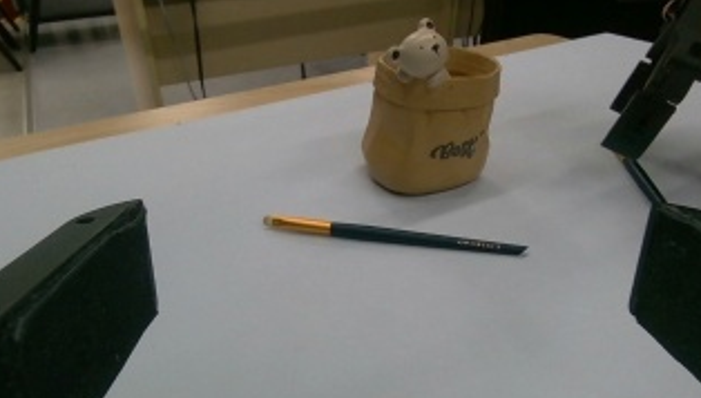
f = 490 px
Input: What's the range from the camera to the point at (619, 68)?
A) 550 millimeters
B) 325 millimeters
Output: A)
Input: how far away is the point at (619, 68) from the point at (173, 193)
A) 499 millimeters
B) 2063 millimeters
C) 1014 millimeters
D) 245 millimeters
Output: A)
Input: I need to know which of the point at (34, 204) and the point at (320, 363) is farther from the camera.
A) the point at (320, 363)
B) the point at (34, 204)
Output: B)
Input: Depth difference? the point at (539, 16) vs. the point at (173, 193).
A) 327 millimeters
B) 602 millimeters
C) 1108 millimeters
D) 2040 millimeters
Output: C)
